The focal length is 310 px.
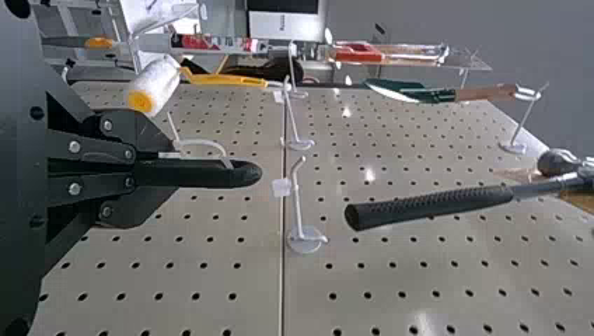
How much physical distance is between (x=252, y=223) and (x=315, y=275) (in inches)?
3.33

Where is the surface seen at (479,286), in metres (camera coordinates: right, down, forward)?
(0.155, 0.104, 0.262)

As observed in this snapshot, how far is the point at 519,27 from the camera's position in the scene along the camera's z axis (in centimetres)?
166.4

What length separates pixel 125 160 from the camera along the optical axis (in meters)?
0.120

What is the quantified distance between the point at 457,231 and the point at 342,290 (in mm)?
144

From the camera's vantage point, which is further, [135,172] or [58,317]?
[58,317]

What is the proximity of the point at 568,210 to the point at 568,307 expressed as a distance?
143 millimetres

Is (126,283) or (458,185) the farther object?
(458,185)

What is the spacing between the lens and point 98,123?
0.370 feet

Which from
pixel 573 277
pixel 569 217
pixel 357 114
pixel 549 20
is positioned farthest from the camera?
pixel 549 20

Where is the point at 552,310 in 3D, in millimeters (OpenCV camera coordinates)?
(205, 118, 247)

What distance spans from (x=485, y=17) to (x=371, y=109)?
1912 millimetres

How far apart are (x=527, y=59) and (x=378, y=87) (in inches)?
68.05

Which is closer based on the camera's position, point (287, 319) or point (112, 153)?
point (112, 153)

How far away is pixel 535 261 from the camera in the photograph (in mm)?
285

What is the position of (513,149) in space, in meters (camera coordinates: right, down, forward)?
(0.309, -0.026, 0.441)

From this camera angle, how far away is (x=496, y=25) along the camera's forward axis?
71.55 inches

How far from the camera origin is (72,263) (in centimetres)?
26.1

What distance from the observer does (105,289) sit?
9.61 inches

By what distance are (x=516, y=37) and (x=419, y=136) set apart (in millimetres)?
1715

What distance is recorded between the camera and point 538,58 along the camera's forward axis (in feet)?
5.044

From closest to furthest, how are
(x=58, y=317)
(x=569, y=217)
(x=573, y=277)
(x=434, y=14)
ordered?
(x=58, y=317) → (x=573, y=277) → (x=569, y=217) → (x=434, y=14)

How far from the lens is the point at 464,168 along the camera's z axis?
0.403 m
